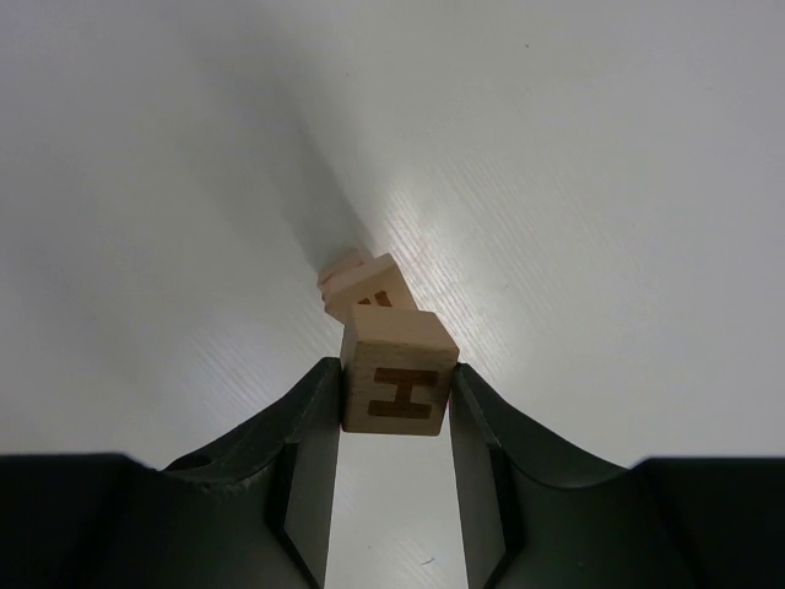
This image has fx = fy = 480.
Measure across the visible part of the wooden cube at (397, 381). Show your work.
Real size ≈ 3.8 cm
Edges: (394, 433), (402, 309)
Apparent size = sqrt((402 - 394)^2 + (433 - 309)^2) = 124 px
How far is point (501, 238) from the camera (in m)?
0.318
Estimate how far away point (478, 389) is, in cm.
11.2
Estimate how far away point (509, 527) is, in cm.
6.4
